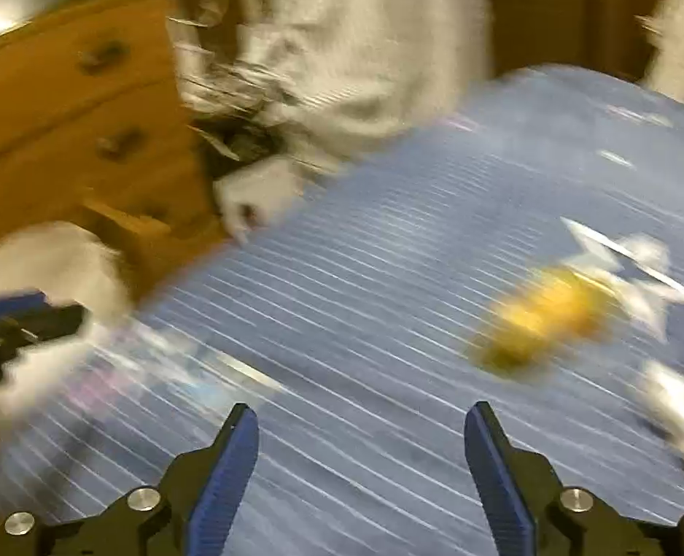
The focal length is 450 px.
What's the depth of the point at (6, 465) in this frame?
0.209 m
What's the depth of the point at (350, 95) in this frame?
1.123 m
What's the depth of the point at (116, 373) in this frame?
0.263 m
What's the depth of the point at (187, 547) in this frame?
0.063 m
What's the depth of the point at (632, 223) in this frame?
0.388 m
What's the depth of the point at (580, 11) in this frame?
1.754 m
